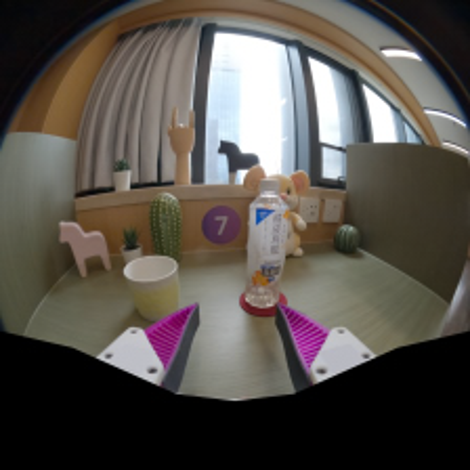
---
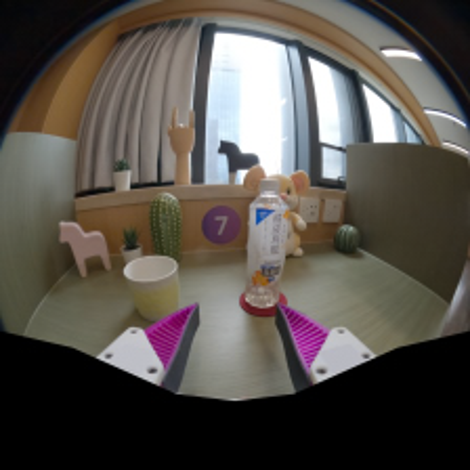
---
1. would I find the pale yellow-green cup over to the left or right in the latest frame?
left
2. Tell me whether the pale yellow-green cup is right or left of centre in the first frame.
left
